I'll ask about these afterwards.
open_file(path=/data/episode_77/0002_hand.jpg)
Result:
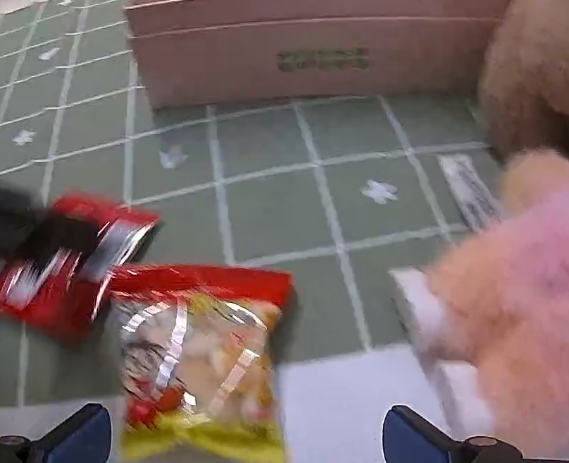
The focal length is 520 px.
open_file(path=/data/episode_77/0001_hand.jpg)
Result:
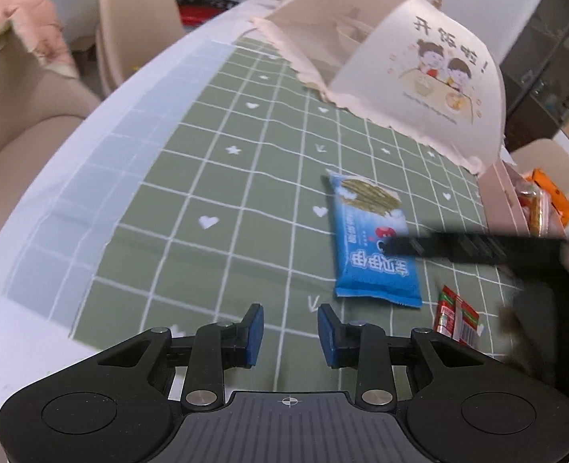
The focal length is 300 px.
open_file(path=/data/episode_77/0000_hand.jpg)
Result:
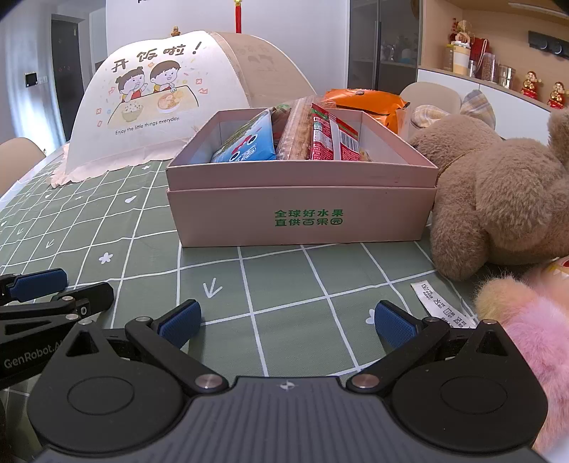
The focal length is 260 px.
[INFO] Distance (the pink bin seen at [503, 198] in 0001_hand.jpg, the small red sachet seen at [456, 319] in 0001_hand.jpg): 24.6 centimetres
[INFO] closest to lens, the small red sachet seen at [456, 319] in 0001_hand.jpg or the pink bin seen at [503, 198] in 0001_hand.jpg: the small red sachet
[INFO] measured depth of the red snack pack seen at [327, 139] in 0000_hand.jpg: 22.9 centimetres
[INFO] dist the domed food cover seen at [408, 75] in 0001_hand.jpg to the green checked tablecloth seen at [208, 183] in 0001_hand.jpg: 38.5 centimetres
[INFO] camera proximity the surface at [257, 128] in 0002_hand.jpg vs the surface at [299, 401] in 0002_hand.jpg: the surface at [299, 401] in 0002_hand.jpg
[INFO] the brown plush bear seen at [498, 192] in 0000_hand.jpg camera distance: 11.0 centimetres
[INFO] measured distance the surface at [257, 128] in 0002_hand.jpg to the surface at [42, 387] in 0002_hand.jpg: 16.4 centimetres
